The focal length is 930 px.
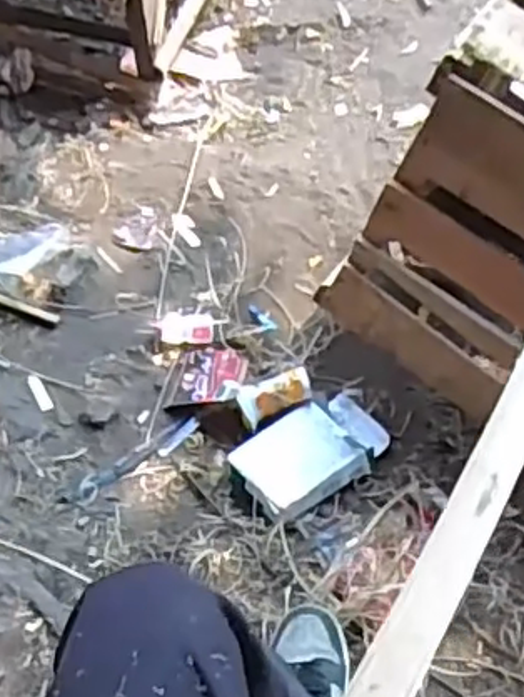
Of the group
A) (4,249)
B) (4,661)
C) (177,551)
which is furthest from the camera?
(4,249)

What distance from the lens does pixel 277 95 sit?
1.507m

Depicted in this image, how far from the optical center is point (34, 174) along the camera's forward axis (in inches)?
53.19

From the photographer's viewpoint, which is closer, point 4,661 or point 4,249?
point 4,661

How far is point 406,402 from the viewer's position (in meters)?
1.215

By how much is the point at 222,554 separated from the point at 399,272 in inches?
15.08

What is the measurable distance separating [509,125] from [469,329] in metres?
0.247

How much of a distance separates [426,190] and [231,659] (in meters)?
0.587

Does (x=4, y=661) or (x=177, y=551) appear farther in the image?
(x=177, y=551)

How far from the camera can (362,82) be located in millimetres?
1529

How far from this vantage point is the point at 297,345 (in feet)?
4.120

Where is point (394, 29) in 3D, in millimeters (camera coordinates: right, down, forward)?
(210, -507, 1583)

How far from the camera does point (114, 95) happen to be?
58.23 inches

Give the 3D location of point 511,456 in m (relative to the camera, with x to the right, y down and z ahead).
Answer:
(0.129, 0.057, 0.489)

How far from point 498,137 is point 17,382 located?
0.632m

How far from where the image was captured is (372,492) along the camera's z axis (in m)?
1.133

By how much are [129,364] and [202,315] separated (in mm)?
120

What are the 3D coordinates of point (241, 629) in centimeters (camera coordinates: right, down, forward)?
(-1.3, 17.1, 55.1)

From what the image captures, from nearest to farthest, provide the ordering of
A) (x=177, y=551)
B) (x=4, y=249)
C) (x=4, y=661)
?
(x=4, y=661)
(x=177, y=551)
(x=4, y=249)

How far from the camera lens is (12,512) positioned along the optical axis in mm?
1030

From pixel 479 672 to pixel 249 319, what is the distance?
1.749 feet

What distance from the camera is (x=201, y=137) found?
1.418 metres
